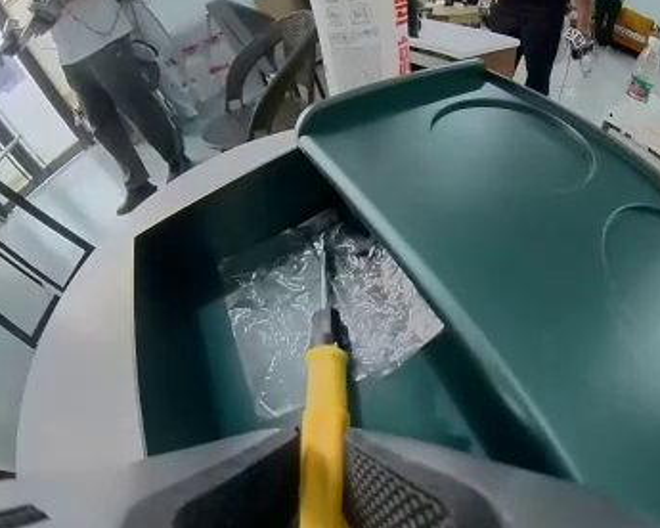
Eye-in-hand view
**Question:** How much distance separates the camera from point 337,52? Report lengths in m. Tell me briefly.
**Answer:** The distance between the lens and point 337,52 is 0.177 meters.

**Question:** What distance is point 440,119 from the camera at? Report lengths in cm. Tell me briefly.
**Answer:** The distance between the lens and point 440,119 is 14.5 centimeters.

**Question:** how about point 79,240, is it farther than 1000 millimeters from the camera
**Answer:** yes

